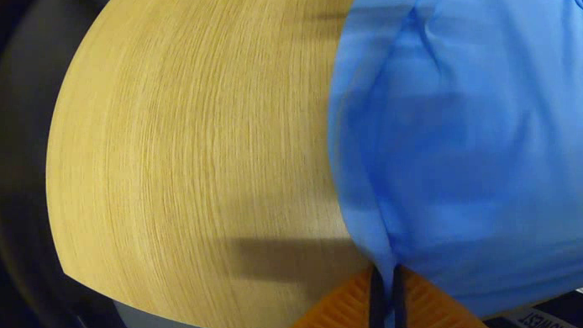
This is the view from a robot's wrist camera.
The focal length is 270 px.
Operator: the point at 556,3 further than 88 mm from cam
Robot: yes
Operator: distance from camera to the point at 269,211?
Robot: 15.8 cm
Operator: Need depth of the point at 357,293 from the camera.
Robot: 11.0 cm
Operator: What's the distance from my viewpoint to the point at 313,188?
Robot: 15.3 cm
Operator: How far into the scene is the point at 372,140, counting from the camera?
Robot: 14.7 cm
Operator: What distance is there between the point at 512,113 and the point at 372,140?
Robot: 9.6 cm
